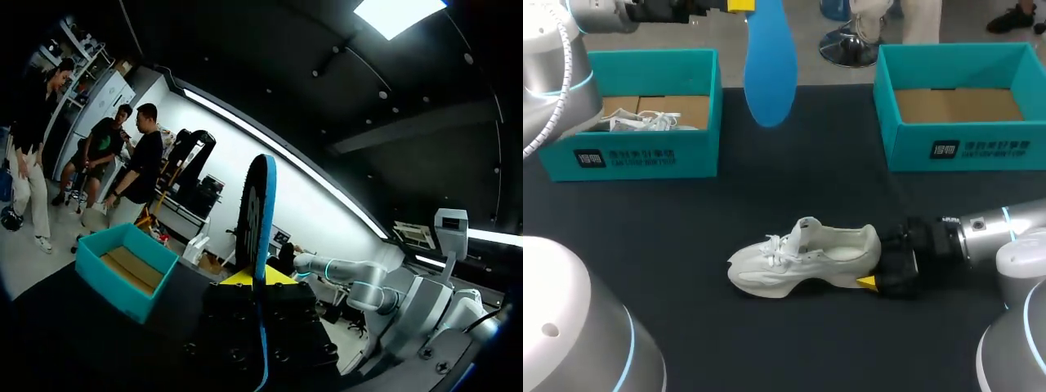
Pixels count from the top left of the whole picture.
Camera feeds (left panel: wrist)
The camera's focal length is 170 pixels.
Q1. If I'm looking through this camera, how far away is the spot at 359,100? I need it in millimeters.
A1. 1799 millimeters.

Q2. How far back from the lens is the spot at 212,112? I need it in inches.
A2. 121 inches.

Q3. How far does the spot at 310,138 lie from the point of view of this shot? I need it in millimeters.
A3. 3104 millimeters.

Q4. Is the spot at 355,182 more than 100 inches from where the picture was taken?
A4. Yes.

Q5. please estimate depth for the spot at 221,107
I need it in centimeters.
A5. 264 centimeters.

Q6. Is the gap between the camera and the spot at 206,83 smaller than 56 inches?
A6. No.

